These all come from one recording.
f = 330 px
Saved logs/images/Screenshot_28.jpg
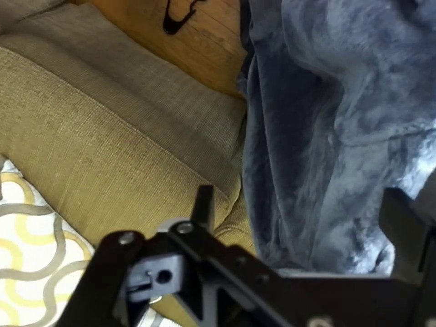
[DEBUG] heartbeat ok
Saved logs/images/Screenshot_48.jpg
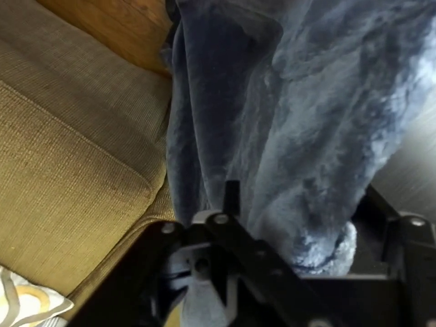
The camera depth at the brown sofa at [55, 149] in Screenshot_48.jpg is 548 mm.
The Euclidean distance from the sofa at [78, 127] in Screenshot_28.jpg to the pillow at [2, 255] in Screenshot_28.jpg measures 307 mm.
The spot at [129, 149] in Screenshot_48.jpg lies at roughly 630 mm from the camera.
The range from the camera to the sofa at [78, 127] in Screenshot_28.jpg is 633 mm.
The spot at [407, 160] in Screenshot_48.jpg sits 476 mm from the camera.
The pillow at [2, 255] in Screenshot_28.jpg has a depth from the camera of 687 mm.
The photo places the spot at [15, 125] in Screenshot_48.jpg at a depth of 522 mm.
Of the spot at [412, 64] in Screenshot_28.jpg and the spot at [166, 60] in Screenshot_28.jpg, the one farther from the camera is the spot at [166, 60] in Screenshot_28.jpg.
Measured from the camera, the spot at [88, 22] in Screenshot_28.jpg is 930 mm away.
